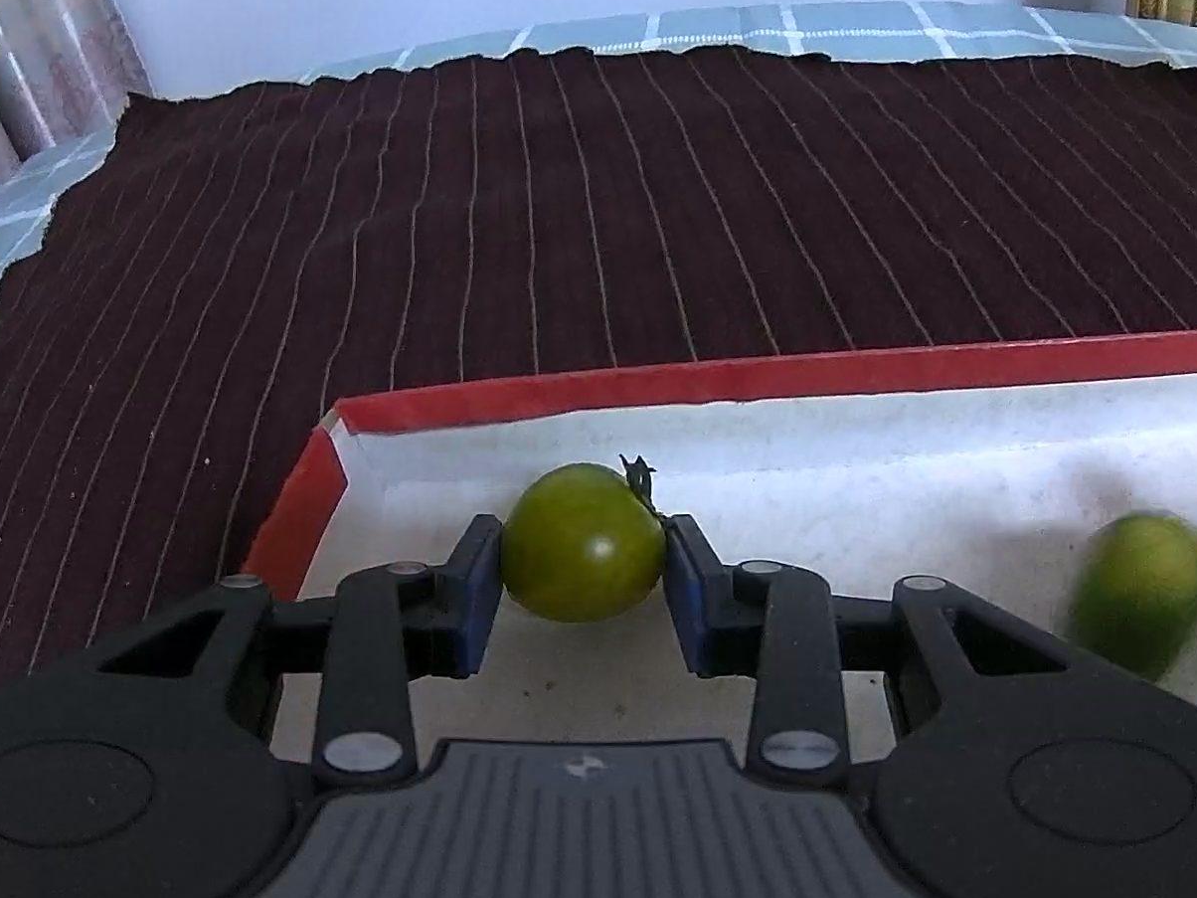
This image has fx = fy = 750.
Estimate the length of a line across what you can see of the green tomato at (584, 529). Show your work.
True size ≈ 3.2 cm
Edges: (584, 462), (584, 624)
Size in pixels = 624 - 462 = 162 px
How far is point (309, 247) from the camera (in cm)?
31.2
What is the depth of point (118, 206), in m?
0.404
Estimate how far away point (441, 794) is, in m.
0.053
